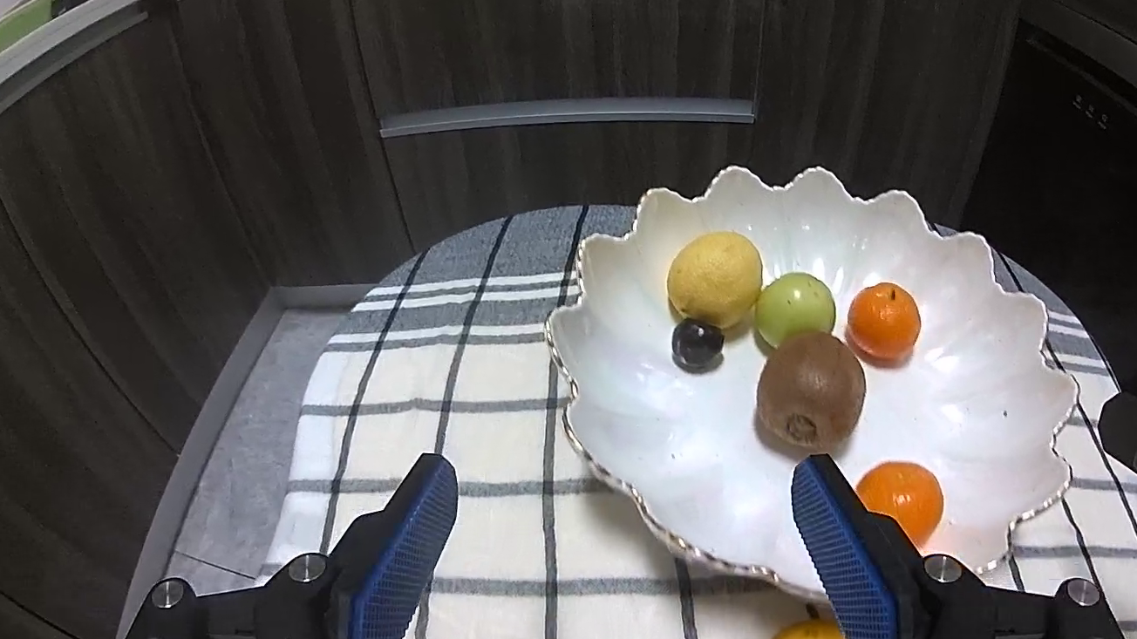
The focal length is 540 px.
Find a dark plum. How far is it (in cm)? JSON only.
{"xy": [698, 345], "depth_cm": 29.6}
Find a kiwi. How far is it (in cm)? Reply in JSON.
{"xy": [812, 391], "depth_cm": 24.1}
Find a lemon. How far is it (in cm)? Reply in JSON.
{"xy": [716, 278], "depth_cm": 29.5}
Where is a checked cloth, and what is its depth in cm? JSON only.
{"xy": [474, 601], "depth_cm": 21.8}
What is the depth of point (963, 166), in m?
0.764
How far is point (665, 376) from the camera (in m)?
0.304
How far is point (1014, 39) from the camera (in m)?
0.561
